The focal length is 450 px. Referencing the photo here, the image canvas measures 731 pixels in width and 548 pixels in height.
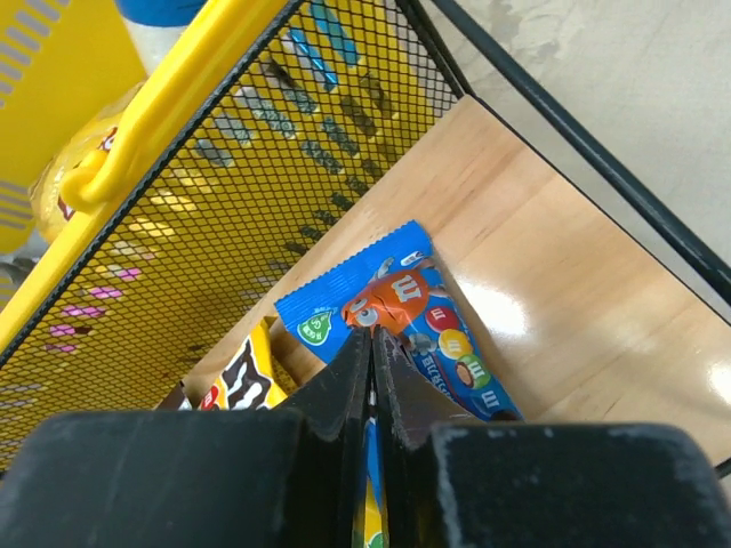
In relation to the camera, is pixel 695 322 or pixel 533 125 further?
pixel 533 125

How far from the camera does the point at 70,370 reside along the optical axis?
25.8 cm

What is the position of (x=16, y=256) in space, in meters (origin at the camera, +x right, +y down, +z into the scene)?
(-0.364, -0.025, 0.450)

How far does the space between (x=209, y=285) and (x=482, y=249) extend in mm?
178

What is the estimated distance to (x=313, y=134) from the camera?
0.230 metres

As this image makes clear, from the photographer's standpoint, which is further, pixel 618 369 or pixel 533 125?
pixel 533 125

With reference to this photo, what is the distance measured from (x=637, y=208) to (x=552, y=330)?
84mm

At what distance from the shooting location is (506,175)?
168 mm

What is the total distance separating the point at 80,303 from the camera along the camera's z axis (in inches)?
8.79

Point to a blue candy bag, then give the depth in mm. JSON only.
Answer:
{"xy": [423, 314], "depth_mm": 151}

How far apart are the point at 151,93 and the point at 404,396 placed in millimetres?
143

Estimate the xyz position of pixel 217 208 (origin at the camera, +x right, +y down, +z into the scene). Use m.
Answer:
(-0.081, -0.037, 0.231)

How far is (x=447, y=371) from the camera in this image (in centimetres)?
14.3

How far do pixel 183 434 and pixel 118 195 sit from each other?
0.171 metres

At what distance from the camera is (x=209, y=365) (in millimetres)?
225

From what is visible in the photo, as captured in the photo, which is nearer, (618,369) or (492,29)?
(618,369)

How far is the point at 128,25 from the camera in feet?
1.086

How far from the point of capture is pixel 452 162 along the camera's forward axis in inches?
7.08
